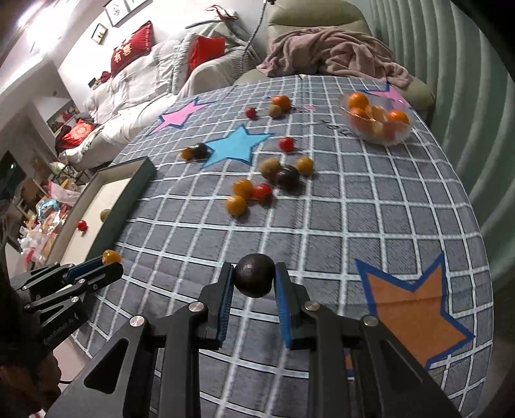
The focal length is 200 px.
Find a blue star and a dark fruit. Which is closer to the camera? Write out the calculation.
Blue star: at (237, 145), depth ≈ 30.8 cm
Dark fruit: at (254, 272), depth ≈ 11.2 cm
Comparison: 11.2 < 30.8
Closer to the camera: dark fruit
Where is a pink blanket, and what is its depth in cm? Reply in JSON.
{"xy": [295, 54], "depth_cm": 64.6}
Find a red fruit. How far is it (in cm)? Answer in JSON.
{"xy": [286, 144], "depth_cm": 25.9}
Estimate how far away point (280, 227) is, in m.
0.198
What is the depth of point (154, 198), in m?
0.276
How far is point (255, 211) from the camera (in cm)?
21.8
